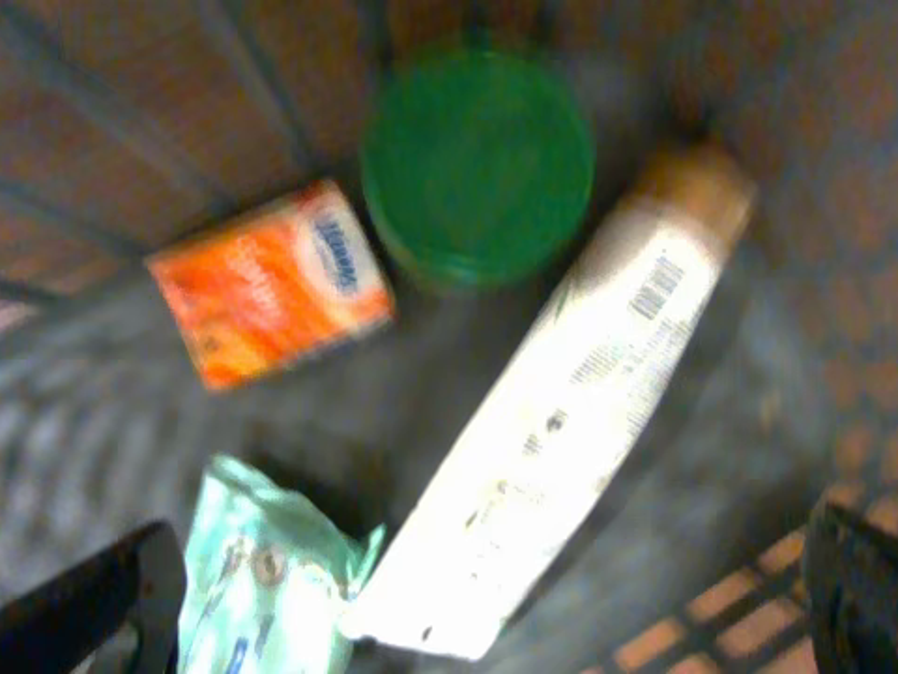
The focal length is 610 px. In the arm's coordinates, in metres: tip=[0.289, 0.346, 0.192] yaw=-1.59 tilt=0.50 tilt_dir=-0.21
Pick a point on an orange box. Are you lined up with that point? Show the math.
Orange box: pixel (275, 291)
Spot straight below the gripper: (435, 429)
Gap right in the image ~ -0.059 m
Gap up in the image ~ 0.054 m
Image right, in the arm's axes = (cos(yaw), sin(yaw)) = (cos(-1.59), sin(-1.59)) = (-0.019, -1.000)
Image up, in the arm's axes = (-sin(yaw), cos(yaw)) = (1.000, -0.019)
Move = gap right * image right + gap up * image up = -0.059 * (-0.019, -1.000) + 0.054 * (1.000, -0.019) = (0.055, 0.058) m
New position = tip + move = (0.289, 0.346) + (0.055, 0.058) = (0.344, 0.404) m
Distance to move = sqrt(0.055**2 + 0.058**2) = 0.080 m
Lined up (within 0.02 m)? 0.080 >= 0.02, so no
